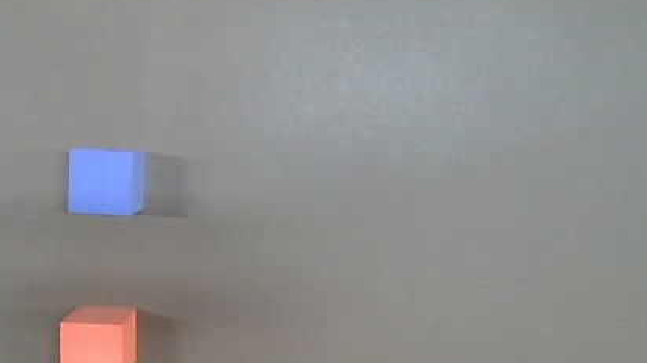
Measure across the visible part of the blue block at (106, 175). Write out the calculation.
Real size: about 6.0 cm
Opposite edges: (105, 213), (108, 149)
Size in the image = sqrt((108 - 105)^2 + (213 - 149)^2) = 64 px
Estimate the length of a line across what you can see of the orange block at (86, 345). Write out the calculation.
Real size: about 7.3 cm
Opposite edges: (60, 345), (135, 345)
Size in the image = 135 - 60 = 75 px
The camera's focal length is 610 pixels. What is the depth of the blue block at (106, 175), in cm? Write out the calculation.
Depth = focal length * real size / size in the image = 610 * 6.0 / 64 = 57.2 cm
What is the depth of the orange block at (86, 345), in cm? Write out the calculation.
Depth = focal length * real size / size in the image = 610 * 7.3 / 75 = 59.4 cm
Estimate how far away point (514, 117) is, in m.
0.59
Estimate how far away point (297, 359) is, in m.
0.64
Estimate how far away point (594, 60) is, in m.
0.58
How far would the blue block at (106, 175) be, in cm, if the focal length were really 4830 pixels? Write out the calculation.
Depth = focal length * real size / size in the image = 4830 * 6.0 / 64 = 452.8 cm
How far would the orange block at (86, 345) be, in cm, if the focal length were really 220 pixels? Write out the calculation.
Depth = focal length * real size / size in the image = 220 * 7.3 / 75 = 21.4 cm
